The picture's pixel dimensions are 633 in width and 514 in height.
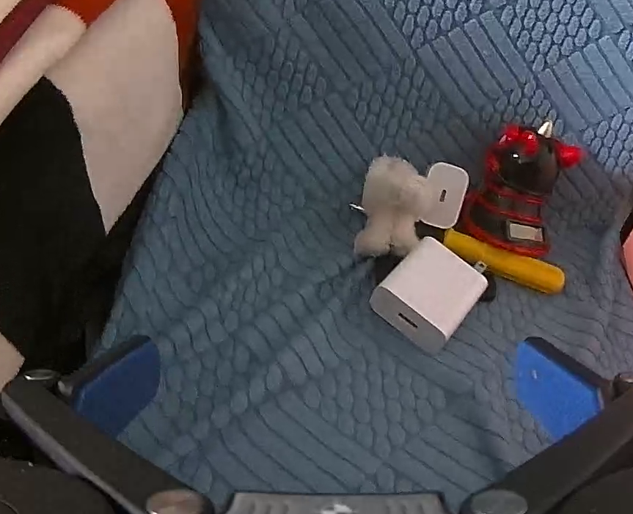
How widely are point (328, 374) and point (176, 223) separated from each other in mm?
127

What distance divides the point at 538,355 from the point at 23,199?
0.20m

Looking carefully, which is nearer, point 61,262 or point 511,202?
point 61,262

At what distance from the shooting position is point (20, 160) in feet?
0.65

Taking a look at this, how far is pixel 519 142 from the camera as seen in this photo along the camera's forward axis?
34.5cm

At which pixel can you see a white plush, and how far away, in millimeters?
[389, 203], 350 millimeters

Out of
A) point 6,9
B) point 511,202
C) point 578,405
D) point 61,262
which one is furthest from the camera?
point 511,202

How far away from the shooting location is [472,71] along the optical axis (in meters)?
0.35

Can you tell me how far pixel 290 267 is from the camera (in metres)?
0.34

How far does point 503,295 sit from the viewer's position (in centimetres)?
35.4

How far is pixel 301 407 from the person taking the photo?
27.5 cm

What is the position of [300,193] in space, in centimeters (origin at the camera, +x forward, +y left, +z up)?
(37.9, 1.1, 4.4)

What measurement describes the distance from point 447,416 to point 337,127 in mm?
208

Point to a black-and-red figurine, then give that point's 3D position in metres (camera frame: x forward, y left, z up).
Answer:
(516,194), at (0.361, -0.138, 0.042)

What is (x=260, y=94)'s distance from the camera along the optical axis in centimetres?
36.0

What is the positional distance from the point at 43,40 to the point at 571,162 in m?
0.33

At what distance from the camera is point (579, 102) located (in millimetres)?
353

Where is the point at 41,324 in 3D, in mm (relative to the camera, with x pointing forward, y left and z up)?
(231, 127, -33)

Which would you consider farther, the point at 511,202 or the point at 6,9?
the point at 511,202
